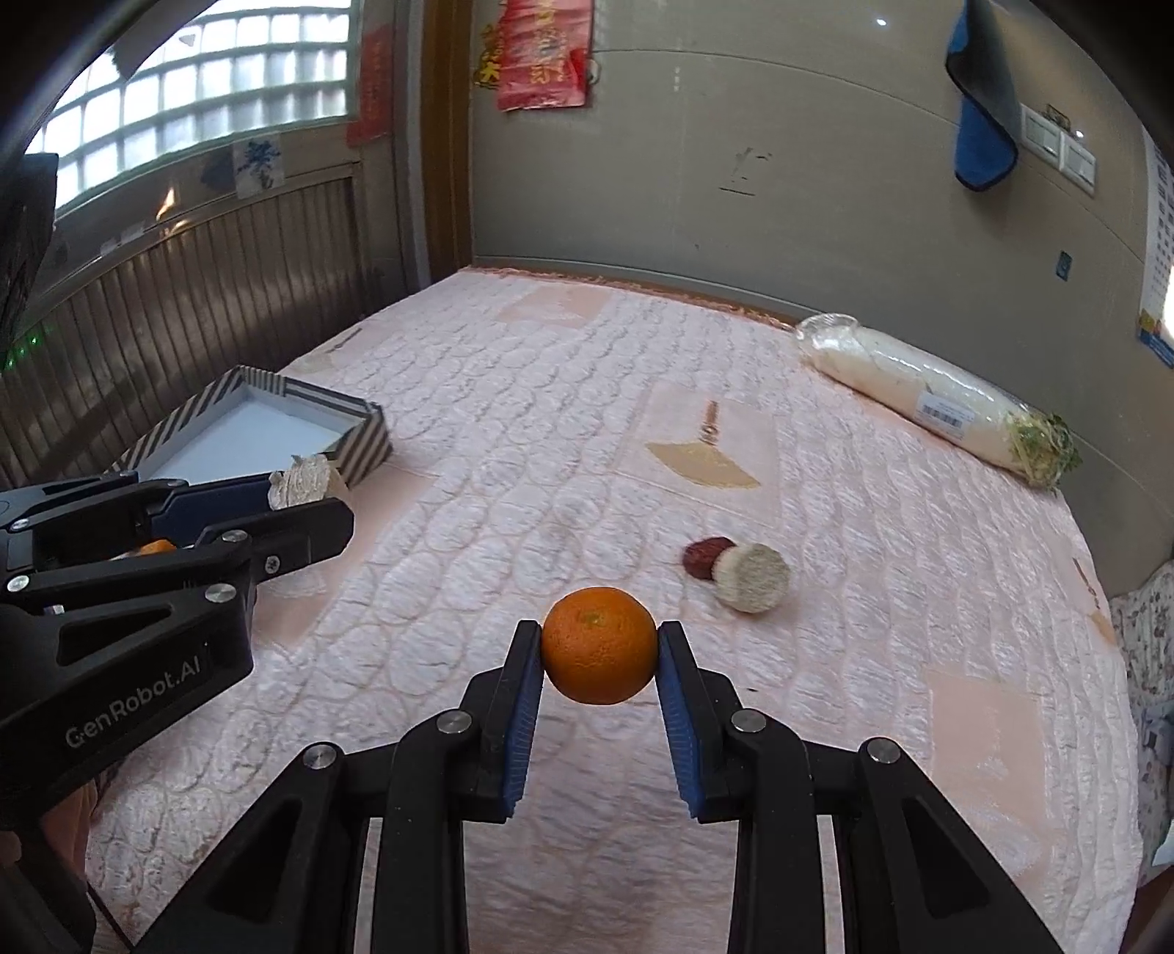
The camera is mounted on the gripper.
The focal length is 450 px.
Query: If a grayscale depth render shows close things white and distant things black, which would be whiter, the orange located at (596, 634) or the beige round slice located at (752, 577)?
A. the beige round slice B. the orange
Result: B
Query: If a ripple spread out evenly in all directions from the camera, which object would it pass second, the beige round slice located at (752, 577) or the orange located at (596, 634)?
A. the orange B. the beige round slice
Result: B
